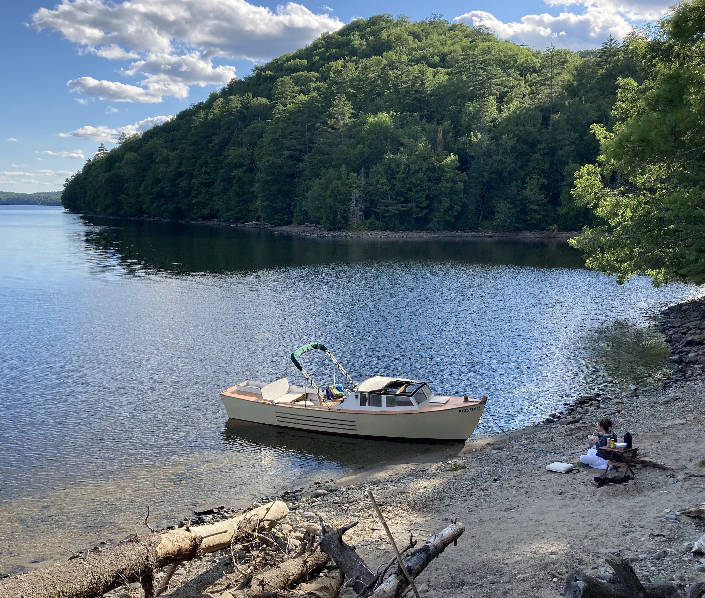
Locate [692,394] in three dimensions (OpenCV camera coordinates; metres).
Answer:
(11.62, 3.26, 19.94)

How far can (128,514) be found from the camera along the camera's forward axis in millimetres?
15602

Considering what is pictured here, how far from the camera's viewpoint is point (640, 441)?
1516 cm

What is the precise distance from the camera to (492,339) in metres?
32.2

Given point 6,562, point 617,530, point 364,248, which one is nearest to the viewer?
point 617,530

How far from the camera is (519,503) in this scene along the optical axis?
41.3 ft

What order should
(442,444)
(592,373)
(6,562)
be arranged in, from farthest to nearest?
(592,373)
(442,444)
(6,562)

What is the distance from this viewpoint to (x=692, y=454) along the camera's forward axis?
1345 centimetres

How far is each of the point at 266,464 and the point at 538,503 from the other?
369 inches

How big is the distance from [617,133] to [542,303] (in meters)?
20.4

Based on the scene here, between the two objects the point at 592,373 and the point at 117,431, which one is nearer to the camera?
the point at 117,431

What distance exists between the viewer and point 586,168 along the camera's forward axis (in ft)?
121

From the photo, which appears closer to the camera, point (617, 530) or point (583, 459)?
point (617, 530)

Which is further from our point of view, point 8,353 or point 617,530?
point 8,353

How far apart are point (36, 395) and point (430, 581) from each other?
21694 millimetres

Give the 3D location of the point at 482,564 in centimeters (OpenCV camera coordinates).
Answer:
(218, 446, 981)

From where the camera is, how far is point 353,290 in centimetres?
4769

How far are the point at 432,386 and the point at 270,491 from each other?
9.94 m

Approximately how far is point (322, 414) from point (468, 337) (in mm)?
14630

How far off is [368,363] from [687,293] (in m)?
28.8

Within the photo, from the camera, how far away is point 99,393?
25.4 metres

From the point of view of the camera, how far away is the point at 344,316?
1512 inches

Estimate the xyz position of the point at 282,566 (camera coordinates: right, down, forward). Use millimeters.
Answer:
(-1135, 4351, 9523)
